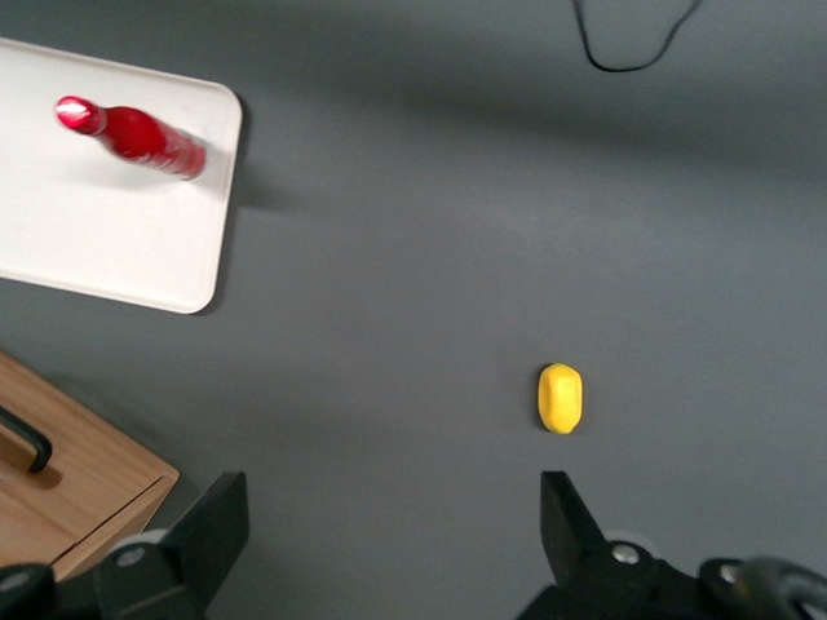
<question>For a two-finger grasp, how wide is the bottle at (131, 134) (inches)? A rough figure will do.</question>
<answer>2in.</answer>
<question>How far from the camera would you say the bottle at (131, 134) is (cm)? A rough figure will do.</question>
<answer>44cm.</answer>
